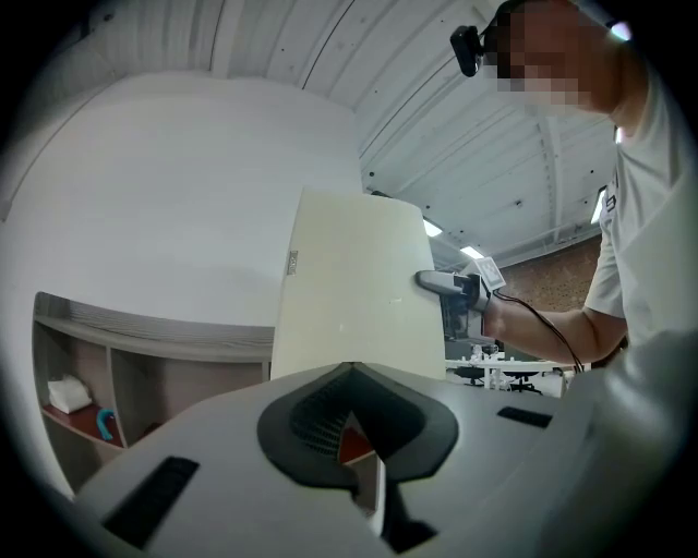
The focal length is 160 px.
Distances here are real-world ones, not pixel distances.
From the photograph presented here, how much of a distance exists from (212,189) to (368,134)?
4.782ft

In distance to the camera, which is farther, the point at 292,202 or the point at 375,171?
the point at 375,171

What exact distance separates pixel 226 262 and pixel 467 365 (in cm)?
247.2

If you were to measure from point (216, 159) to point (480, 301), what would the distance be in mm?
856

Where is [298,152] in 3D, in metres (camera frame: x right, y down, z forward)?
(-0.231, -0.563, 0.606)

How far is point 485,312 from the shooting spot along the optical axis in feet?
0.80

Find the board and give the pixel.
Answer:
(354, 295)

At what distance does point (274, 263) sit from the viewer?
0.45m

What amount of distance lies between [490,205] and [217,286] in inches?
126.85

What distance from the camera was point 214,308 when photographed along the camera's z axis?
1.115 ft

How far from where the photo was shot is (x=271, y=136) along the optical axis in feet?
1.81

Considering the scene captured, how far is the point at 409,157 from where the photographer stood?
56.76 inches

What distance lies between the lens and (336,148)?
74.2cm

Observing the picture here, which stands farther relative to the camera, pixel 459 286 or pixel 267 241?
pixel 267 241

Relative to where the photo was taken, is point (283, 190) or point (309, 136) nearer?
point (283, 190)

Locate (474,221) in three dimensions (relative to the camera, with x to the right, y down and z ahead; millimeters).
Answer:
(2212, -1016, 2433)

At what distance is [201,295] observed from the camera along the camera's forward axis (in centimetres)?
33.0

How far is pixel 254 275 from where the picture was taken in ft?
1.36
